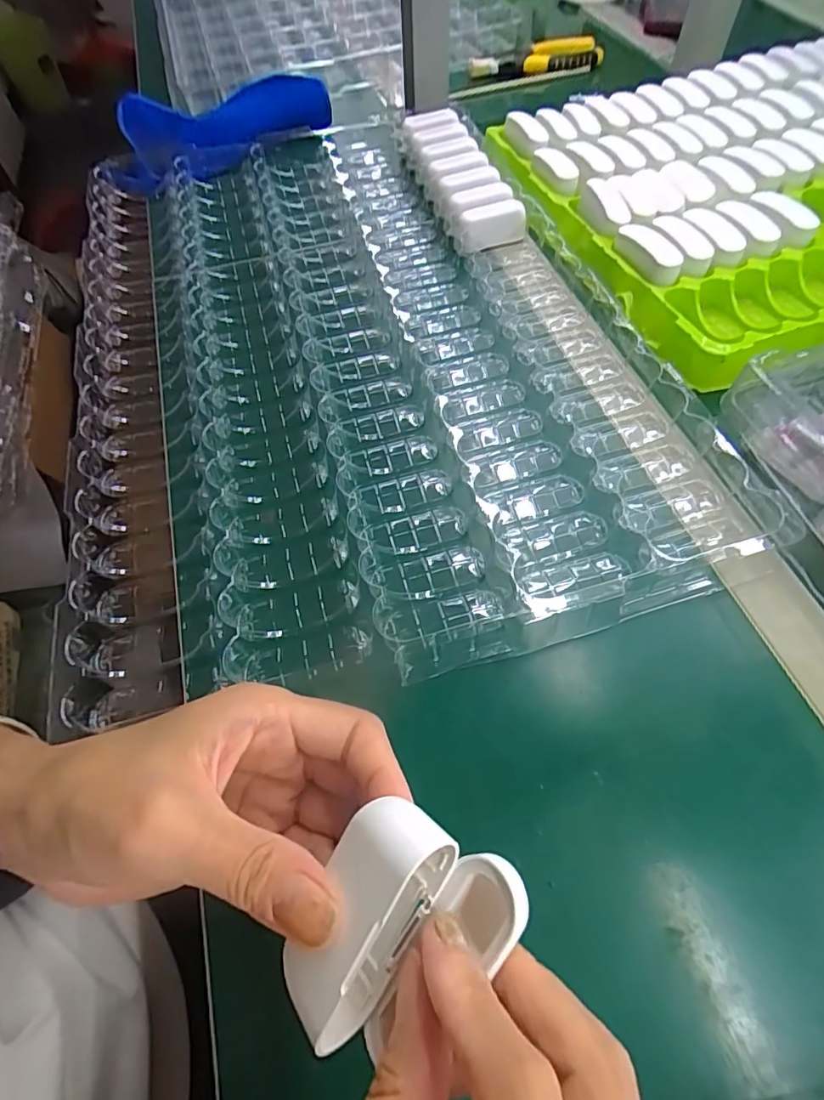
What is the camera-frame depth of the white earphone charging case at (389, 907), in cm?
15.0
